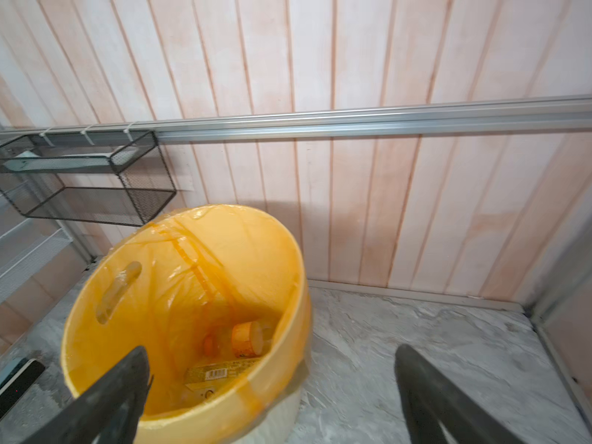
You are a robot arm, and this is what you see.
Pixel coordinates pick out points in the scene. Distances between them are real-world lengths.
As the crow flies, the point at <563, 151> to the point at <73, 60> is 831 millimetres.
The distance from the camera to the point at <150, 49> comes out to 398 millimetres.
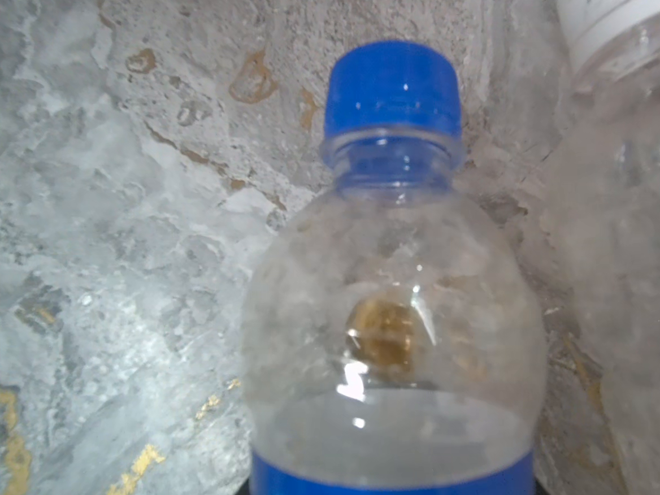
As the crow flies, the point at <235, 410> to the point at <124, 478> is 33 millimetres.
The distance from the camera to the point at <654, 148> comes out to 68 millimetres.
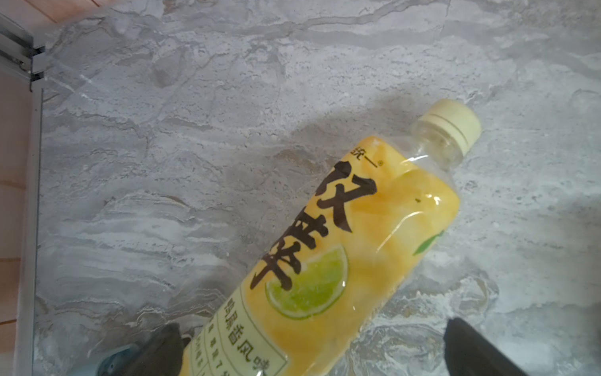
As the crow flies, the point at <391, 159> to the point at <144, 327> is 199 millimetres.
The distance from the camera to the point at <395, 370> comes out to 158 millimetres.
